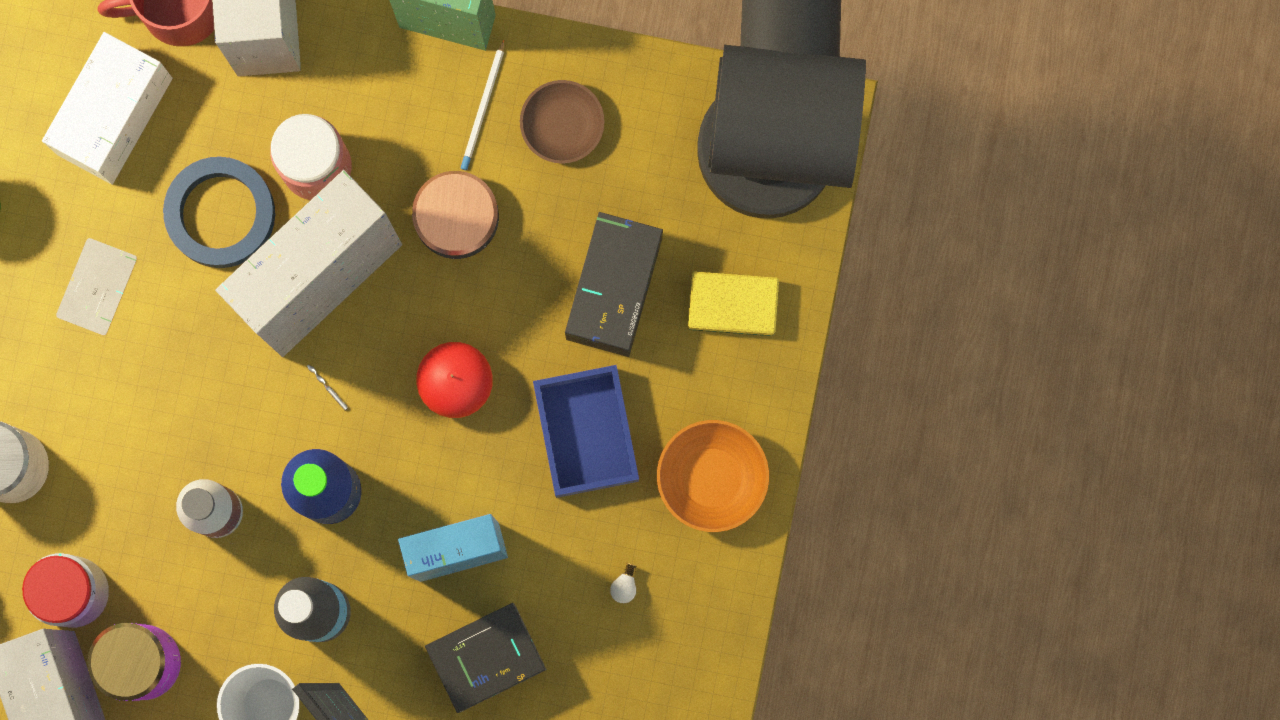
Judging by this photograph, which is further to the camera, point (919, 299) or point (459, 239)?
point (919, 299)

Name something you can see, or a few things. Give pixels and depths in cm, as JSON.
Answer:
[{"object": "tray", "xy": [586, 431], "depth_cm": 305.6}]

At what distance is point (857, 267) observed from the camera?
4.01 m

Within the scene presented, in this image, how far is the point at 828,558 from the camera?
13.014ft

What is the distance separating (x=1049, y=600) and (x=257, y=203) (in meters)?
1.36

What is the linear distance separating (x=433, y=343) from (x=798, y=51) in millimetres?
717

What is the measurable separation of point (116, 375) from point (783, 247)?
2.225 ft

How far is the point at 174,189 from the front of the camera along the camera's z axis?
10.038ft

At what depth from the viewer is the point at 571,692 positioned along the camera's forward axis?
3.03m

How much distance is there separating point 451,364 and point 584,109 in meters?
0.30

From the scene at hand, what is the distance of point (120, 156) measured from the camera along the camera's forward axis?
305.6 cm

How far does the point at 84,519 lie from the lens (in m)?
3.05

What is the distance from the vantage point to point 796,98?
244.5cm

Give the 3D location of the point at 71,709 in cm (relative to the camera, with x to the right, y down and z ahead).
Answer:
(-53.1, 32.6, 286.9)

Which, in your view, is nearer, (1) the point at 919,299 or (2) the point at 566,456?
(2) the point at 566,456

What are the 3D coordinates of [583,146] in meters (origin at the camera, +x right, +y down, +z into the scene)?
(-0.057, -0.214, 3.079)

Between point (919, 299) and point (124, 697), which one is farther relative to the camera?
point (919, 299)

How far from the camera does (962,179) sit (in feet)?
13.18
